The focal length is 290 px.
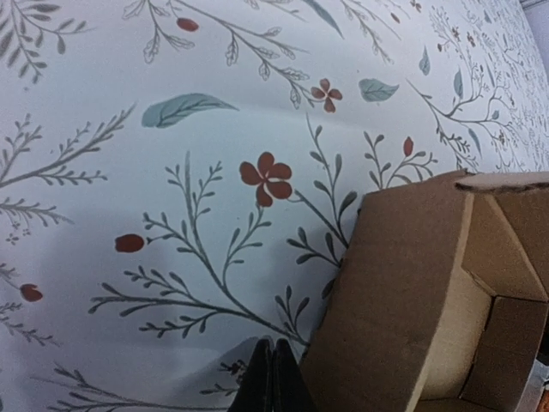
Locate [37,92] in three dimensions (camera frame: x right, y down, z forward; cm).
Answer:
(-7.4, -3.4, 6.7)

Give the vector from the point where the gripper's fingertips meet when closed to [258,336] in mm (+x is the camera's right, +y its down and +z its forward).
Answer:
(-5, -5, 4)

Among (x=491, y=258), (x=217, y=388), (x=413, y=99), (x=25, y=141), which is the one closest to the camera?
(x=25, y=141)

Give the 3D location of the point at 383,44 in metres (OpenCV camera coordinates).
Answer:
(0.061, -0.086, 0.136)

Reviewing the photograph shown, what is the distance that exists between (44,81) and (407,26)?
0.638ft

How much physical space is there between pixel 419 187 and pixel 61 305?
12.2cm

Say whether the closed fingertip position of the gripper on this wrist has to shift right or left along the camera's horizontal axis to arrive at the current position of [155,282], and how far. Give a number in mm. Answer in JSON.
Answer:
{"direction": "left", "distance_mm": 36}

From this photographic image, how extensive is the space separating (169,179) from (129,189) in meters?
0.013

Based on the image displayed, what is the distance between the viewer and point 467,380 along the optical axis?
0.534 feet

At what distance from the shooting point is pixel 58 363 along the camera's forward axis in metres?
0.065

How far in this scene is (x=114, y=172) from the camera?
79mm

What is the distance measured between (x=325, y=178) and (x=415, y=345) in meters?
0.069

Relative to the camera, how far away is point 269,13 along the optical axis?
0.346 ft

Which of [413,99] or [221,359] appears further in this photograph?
[413,99]

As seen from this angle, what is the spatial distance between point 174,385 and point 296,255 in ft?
0.210

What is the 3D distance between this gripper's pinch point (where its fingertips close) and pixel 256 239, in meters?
0.040

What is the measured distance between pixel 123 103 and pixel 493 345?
272mm

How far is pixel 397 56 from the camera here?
14.1 cm

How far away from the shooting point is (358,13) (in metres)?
0.130

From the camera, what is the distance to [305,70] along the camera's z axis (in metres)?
0.111

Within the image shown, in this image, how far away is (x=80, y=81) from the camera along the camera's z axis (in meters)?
0.074

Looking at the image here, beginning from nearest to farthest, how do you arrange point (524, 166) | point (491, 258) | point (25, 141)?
point (25, 141)
point (491, 258)
point (524, 166)

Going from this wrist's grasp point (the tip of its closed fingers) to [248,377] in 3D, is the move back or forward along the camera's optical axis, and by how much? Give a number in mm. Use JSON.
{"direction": "back", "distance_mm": 24}

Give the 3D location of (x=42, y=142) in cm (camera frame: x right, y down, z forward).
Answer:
(-6.9, -1.8, 6.8)

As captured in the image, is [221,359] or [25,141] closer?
[25,141]

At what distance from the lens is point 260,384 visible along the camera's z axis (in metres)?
0.066

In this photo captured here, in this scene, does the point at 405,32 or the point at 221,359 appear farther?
the point at 405,32
